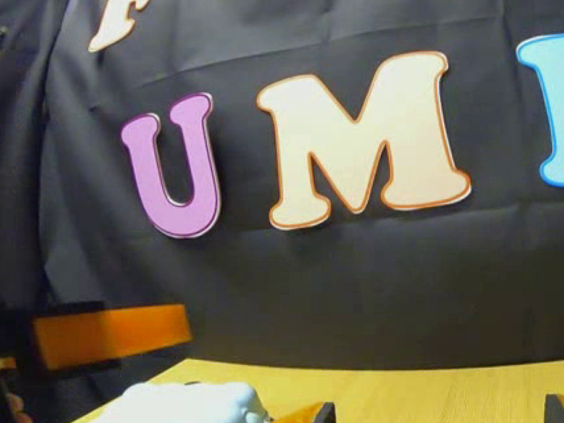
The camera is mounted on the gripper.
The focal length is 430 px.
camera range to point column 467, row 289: 0.65 m.
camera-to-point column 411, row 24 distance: 0.72 m.
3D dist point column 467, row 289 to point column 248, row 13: 0.83 m.
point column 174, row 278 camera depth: 0.95 m.
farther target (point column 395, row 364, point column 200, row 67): Point column 200, row 67.
